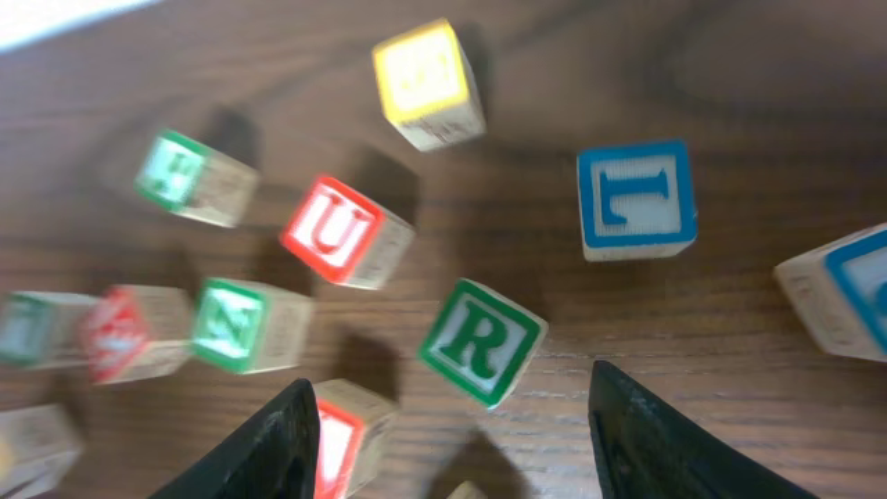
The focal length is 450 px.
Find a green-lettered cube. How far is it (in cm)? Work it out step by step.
Pixel: (488, 333)
Endpoints: (438, 317), (524, 368)
Size in the image = sqrt((524 - 438)**2 + (368 - 317)**2) = 100 px
Actual size ~ 3.0 cm
Distance = focal length * actual size / size in the image = 450 * 3.0 / 100 = 13.5 cm
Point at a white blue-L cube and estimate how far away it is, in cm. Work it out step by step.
Pixel: (635, 180)
Endpoints: (579, 208), (693, 196)
Size in the image = sqrt((693 - 579)**2 + (208 - 196)**2) = 115 px
Actual size ~ 3.1 cm
Distance = focal length * actual size / size in the image = 450 * 3.1 / 115 = 12.1 cm
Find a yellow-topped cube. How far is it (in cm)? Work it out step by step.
Pixel: (433, 110)
Endpoints: (407, 31), (445, 145)
Size in the image = sqrt((445 - 407)**2 + (145 - 31)**2) = 120 px
Actual size ~ 4.3 cm
Distance = focal length * actual size / size in the image = 450 * 4.3 / 120 = 16.1 cm
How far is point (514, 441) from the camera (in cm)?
15.8
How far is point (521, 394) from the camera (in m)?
0.160
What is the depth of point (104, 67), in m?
0.259
